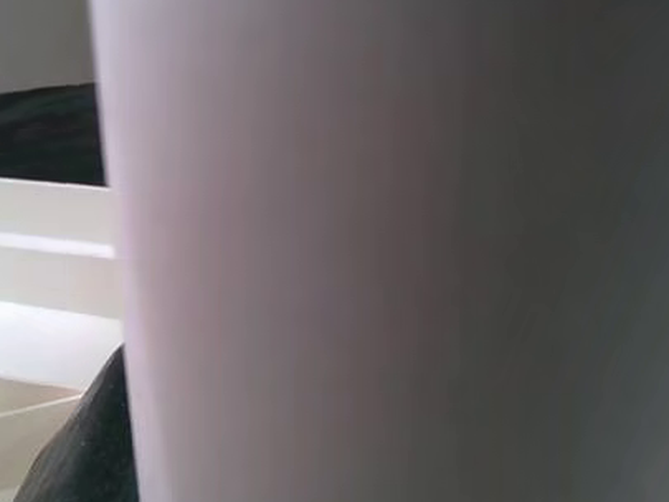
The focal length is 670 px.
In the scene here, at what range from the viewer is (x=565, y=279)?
0.050 meters

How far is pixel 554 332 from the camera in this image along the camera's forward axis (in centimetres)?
5.2

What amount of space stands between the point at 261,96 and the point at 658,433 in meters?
0.042

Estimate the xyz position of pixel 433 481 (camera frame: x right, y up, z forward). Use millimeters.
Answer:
(8, -19, 56)

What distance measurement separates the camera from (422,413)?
5.3 cm

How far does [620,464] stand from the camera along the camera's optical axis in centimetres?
5.7

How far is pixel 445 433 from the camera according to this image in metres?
0.054

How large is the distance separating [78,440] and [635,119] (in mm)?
57

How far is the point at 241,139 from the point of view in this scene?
51 millimetres

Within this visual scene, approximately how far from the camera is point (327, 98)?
4.8 cm

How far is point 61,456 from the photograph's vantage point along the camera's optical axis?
0.210ft

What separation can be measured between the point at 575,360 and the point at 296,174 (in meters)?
0.026

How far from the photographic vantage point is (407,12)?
0.147ft

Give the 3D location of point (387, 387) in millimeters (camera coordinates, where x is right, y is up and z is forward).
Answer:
(4, -11, 53)

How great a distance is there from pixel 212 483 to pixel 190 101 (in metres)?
0.033

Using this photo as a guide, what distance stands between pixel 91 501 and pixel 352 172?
39 mm

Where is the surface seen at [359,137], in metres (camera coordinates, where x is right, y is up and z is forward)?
(0.002, 0.008, 0.048)
